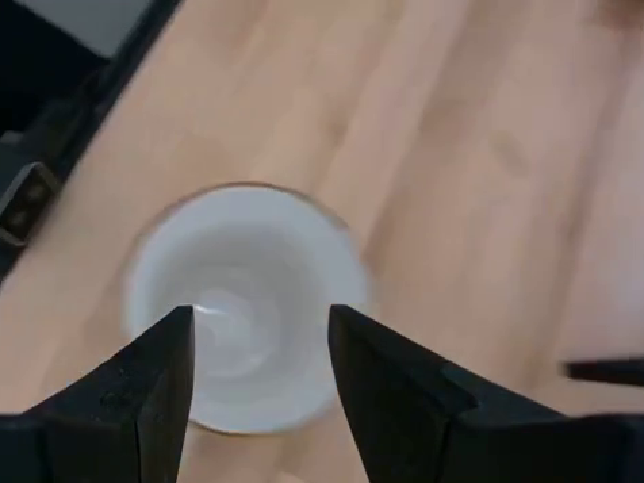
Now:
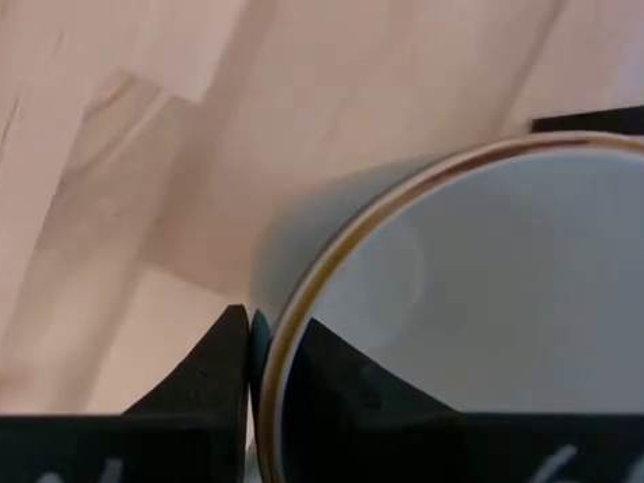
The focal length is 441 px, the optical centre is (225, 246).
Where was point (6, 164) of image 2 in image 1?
hidden
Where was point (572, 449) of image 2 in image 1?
on the gripper
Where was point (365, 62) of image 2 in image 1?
[432, 318]
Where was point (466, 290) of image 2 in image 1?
out of view
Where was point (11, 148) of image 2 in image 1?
hidden
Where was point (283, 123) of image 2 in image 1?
hidden
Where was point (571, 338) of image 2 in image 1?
out of view
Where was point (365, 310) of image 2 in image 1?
out of view
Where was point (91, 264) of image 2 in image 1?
[233, 470]
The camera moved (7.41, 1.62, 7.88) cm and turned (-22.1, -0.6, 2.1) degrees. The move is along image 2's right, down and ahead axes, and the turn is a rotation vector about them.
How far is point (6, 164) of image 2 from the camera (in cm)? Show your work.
Same point in image 1: hidden, so can't triangulate
Depth by eye ≈ 19.7 cm
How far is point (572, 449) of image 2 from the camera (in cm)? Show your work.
Same point in image 1: it moves with the camera, so can't triangulate
Depth by eye ≈ 3.5 cm
